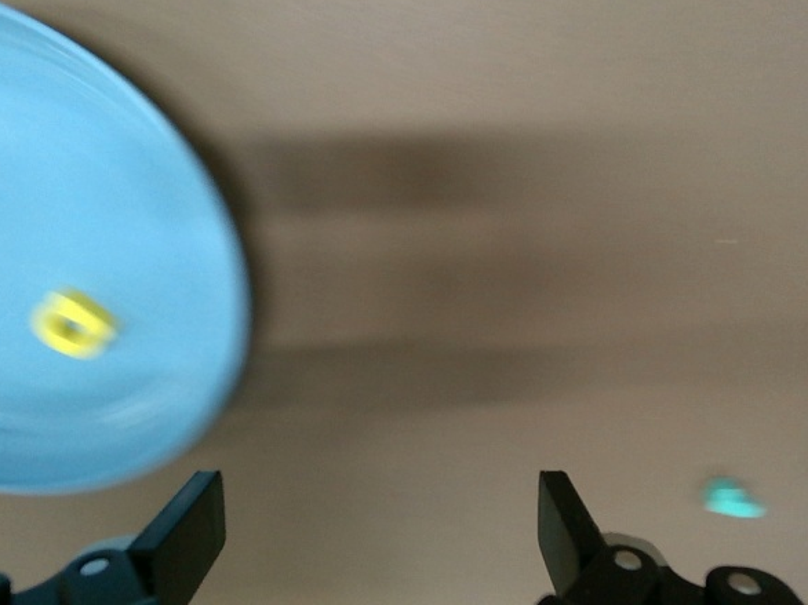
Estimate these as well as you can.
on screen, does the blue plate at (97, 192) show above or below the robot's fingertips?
The blue plate at (97, 192) appears above the robot's fingertips in the image.
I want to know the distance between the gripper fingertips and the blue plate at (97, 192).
My estimate: 15.4 centimeters.
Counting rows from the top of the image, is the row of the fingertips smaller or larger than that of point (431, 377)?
The row number is larger for the fingertips.
